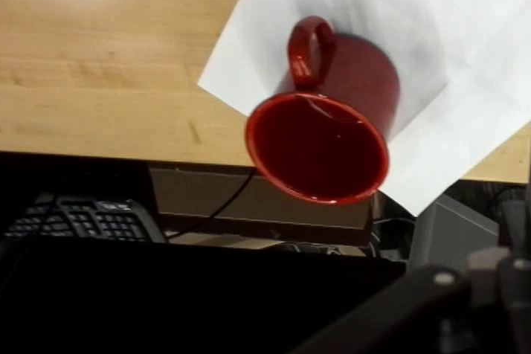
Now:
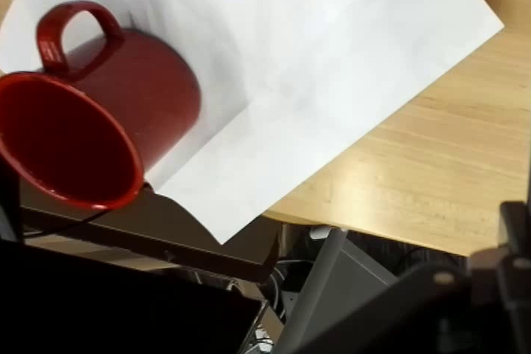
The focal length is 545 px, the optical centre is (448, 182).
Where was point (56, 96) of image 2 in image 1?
[291, 109]
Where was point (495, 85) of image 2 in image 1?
out of view
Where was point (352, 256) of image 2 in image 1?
[450, 209]
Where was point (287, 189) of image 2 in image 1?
[481, 156]
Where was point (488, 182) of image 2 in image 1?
out of view
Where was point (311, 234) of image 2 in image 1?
hidden
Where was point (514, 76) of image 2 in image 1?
out of view
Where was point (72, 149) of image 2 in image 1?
[306, 154]
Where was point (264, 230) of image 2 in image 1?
hidden
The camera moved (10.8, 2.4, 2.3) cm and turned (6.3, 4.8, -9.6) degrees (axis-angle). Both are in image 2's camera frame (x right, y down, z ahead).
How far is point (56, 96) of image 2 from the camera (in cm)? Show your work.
Same point in image 1: (291, 109)
Lens distortion: small
With the camera's turn undone = (291, 109) rotated by (-6.3, -4.8, 9.6) degrees = (252, 139)
Disparity in x = 252 - 56 = 196 px
Pixels from centre = 252 - 448 = -196 px
Depth = (focal length × move right - pixels from centre × move ahead) / disparity = (545 × 10.8 - (-196) × 2.3) / 196 = (5886 - (-450.8)) / 196 = 6336.8 / 196 = 32.3 cm
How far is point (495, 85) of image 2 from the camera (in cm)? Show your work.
Same point in image 1: out of view, so can't triangulate
Depth by eye ≈ 33.4 cm
